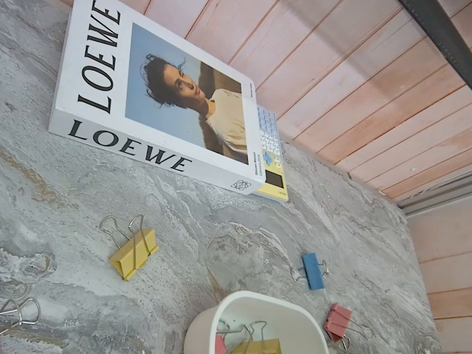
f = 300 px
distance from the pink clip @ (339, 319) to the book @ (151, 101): 0.384 meters
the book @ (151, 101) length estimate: 0.263 meters
